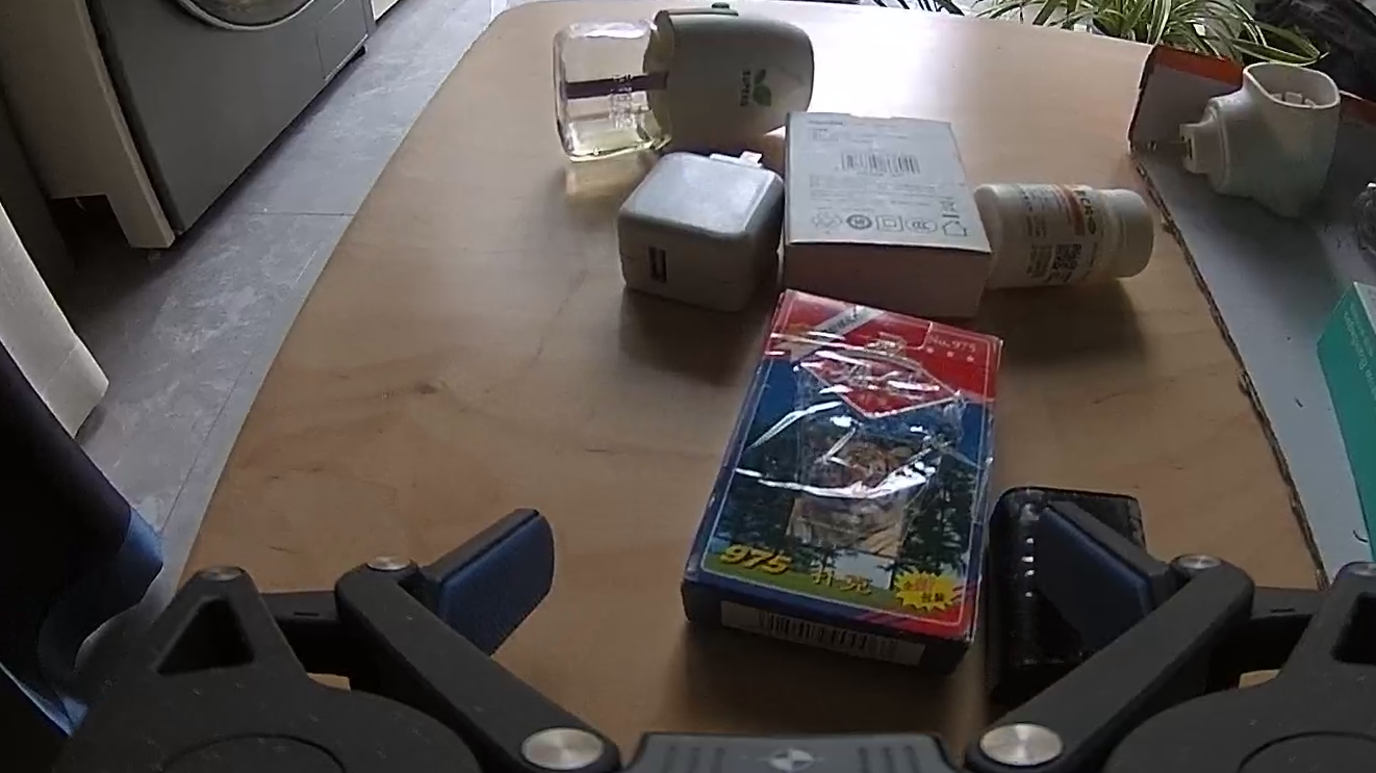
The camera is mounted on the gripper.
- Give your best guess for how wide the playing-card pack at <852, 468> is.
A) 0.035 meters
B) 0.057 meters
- B
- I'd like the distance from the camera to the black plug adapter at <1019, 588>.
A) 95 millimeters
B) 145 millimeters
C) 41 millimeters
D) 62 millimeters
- B
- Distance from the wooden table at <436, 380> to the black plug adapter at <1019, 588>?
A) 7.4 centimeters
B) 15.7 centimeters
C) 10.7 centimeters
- B
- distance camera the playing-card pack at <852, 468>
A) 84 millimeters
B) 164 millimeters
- B
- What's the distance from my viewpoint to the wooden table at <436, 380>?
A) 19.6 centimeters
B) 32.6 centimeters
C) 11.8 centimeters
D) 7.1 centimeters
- A
